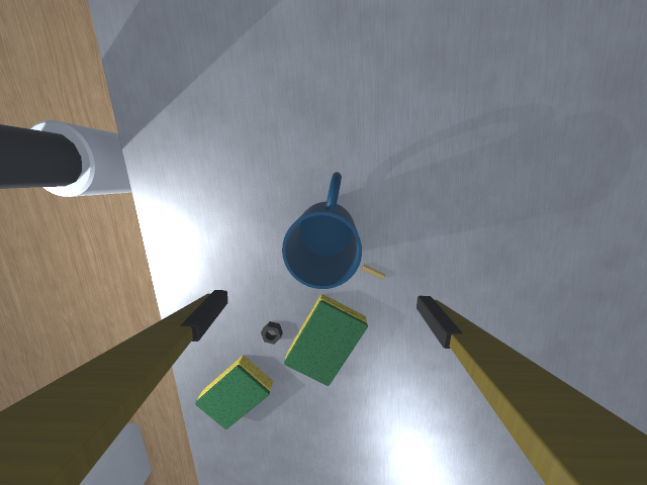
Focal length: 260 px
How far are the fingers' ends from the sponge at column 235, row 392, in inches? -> About 13.4 in
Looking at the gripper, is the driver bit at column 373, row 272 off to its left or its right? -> Right
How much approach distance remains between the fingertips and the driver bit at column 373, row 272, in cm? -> About 21.1 cm
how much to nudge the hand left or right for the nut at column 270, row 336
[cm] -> Left by 7.8 cm
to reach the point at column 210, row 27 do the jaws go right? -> No
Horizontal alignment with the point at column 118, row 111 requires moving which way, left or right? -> Left
